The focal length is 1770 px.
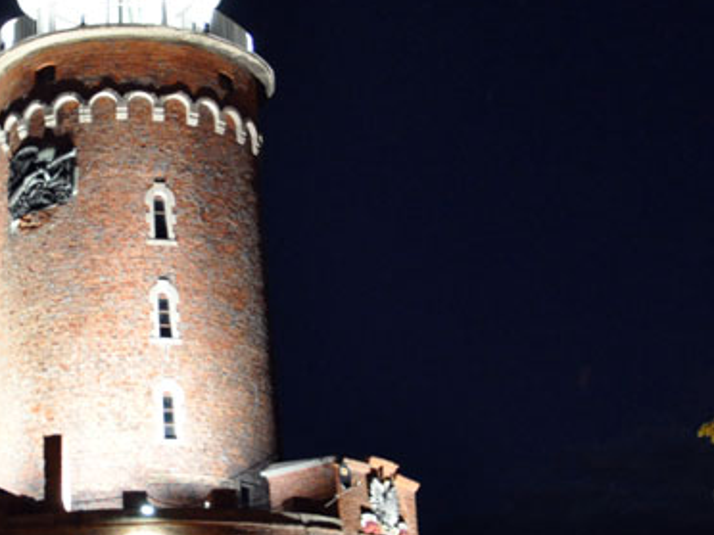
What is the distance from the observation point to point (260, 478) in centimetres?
3563

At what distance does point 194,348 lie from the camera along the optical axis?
36.0m

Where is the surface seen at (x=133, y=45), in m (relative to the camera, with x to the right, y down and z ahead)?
(-4.83, -4.84, 38.09)

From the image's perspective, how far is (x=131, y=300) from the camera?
35861mm

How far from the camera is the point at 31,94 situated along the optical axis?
3814 centimetres

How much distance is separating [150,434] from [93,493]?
166 cm

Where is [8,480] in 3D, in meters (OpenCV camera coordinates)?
(-7.07, 4.35, 35.48)

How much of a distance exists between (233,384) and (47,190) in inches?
224

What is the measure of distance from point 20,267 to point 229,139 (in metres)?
5.45

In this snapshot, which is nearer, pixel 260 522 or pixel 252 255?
pixel 260 522

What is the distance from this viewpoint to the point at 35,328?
36.0 metres

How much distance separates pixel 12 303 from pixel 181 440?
189 inches

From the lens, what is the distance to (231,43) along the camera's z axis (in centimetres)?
3937

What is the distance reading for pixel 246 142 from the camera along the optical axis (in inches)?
1540

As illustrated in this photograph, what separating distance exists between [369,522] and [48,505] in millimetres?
6165

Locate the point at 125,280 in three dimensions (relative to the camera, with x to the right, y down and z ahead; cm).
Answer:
(-472, 27, 3597)

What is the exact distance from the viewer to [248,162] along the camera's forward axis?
39006 mm

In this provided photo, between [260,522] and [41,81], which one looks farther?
[41,81]

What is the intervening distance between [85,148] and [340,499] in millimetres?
9403

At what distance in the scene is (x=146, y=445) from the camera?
3483cm
